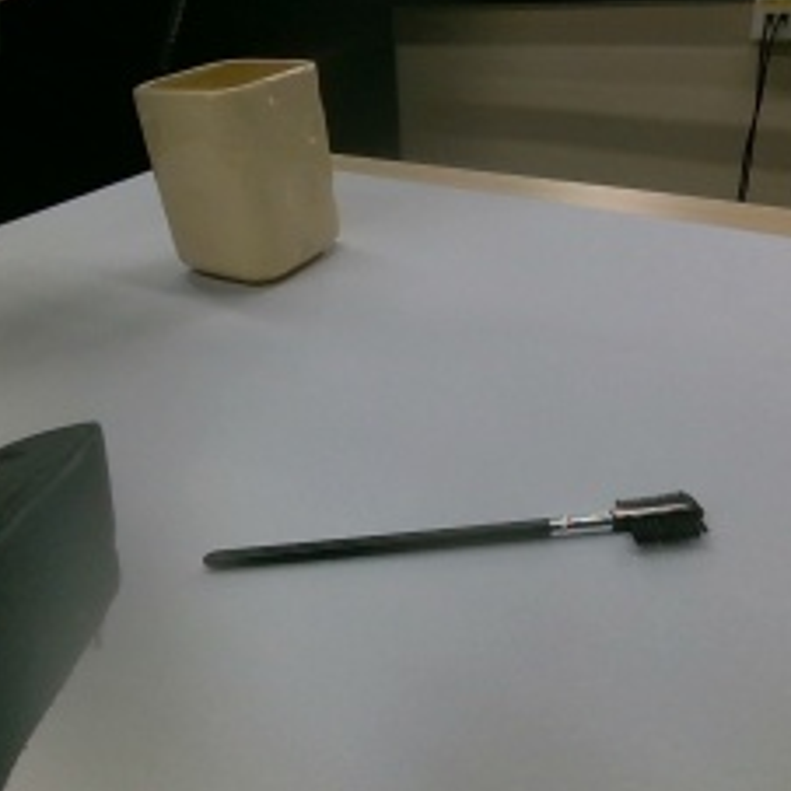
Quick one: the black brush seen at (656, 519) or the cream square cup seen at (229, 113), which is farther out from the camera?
The cream square cup lies farther out.
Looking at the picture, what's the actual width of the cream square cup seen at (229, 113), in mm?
Looks like 100 mm.
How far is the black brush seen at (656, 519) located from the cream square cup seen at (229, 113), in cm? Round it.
It's about 29 cm.
